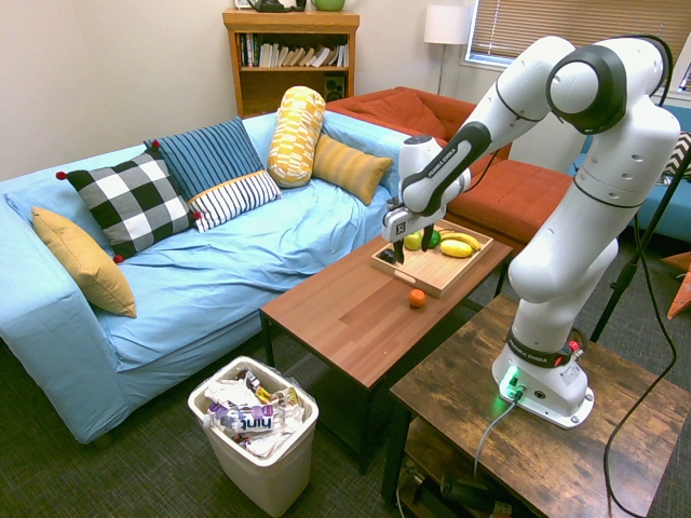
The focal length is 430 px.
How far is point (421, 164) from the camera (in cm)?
100.0
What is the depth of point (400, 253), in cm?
116.3
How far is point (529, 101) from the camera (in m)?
0.73
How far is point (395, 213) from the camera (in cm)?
108.0
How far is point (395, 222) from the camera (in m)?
1.08
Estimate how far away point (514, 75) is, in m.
0.73
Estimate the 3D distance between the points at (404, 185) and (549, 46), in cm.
36.9
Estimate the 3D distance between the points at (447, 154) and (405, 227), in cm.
29.7
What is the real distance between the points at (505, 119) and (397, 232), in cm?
40.8
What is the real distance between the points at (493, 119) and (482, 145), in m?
0.05
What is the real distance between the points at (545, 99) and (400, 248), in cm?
52.6
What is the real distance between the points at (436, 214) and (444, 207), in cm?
2.7
